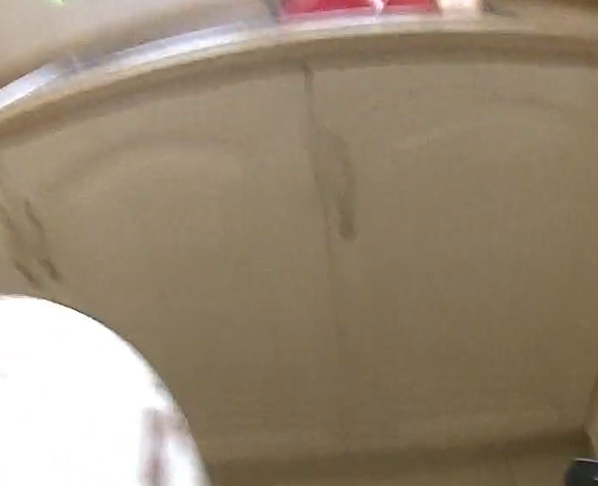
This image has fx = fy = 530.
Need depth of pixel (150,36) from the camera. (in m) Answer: From the lens, pixel (150,36) is about 1.148 m away.
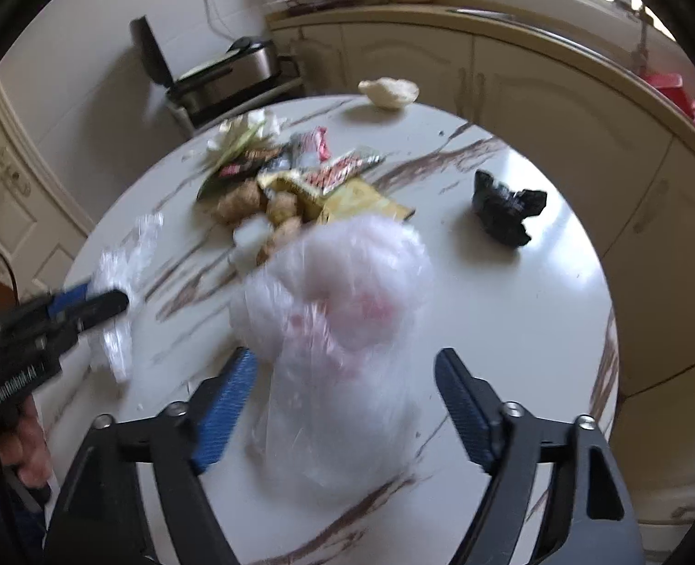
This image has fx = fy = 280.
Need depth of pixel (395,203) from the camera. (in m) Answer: From the lens, pixel (395,203) is about 0.194 m away.
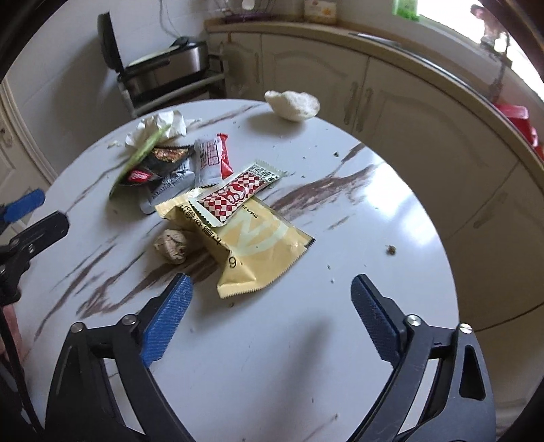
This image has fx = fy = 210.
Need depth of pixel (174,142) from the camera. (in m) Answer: From the lens, pixel (174,142) is about 0.225 m away.
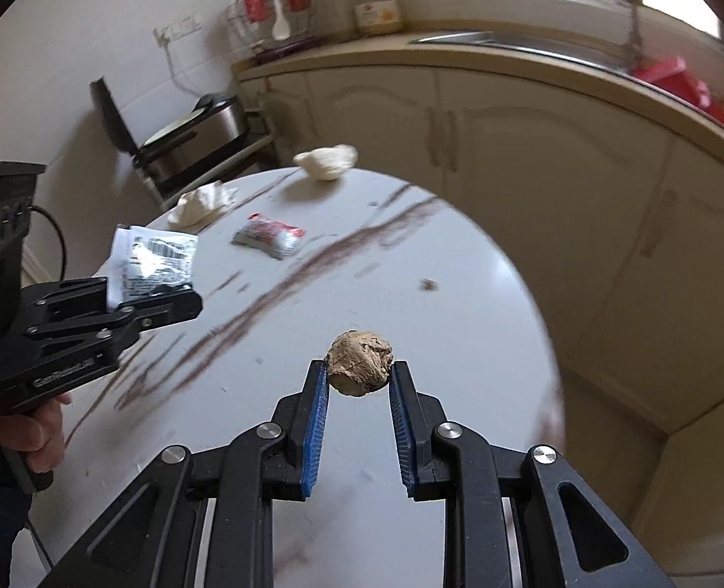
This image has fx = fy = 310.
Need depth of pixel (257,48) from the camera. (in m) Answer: From the lens, pixel (257,48) is about 0.874 m away.
